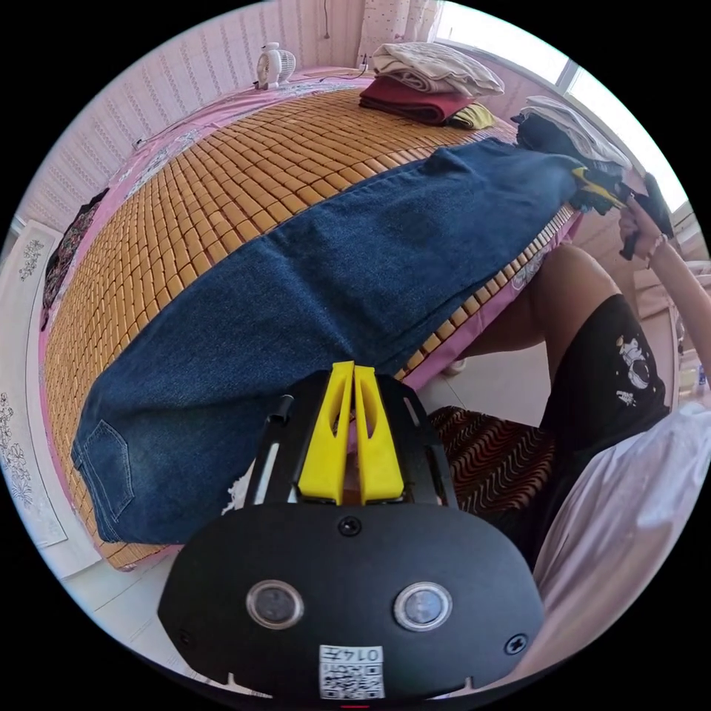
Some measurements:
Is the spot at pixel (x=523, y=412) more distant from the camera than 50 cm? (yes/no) yes
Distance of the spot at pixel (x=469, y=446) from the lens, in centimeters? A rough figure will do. about 45 cm
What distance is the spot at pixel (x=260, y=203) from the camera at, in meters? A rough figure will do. about 0.26 m
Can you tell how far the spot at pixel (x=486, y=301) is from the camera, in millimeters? about 254 mm
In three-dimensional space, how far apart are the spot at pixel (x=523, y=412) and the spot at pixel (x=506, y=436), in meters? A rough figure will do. about 0.73 m
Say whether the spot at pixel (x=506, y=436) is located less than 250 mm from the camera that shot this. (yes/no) no
